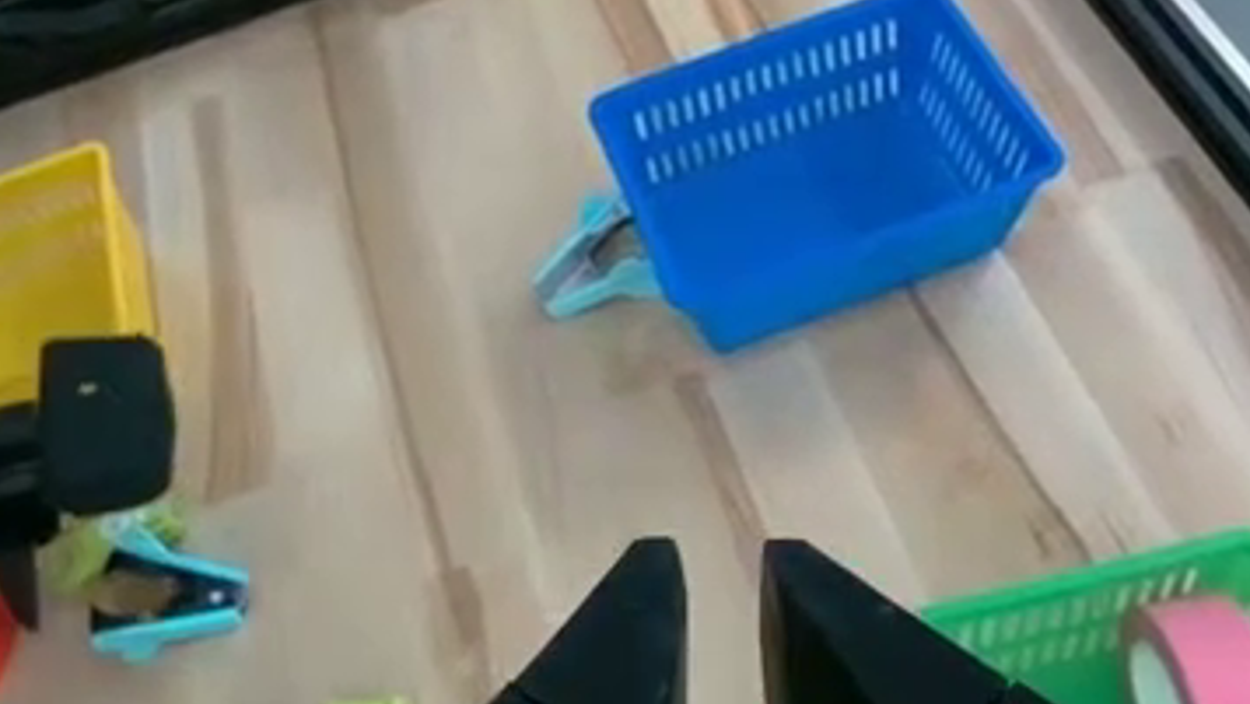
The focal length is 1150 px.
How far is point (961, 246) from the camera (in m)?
0.448
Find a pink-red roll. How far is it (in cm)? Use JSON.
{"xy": [1216, 684], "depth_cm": 31.3}
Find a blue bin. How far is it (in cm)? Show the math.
Pixel: (828, 152)
Endpoints: (784, 28), (886, 289)
Size in the image = sqrt((886 - 784)^2 + (289 - 28)^2) = 280 px
True size: about 11.9 cm
Depth = focal length * true size / size in the image = 1150 * 11.9 / 280 = 48.9 cm
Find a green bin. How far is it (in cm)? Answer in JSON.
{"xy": [1059, 635], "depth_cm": 35.4}
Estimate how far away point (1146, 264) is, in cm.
45.3
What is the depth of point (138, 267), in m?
0.505
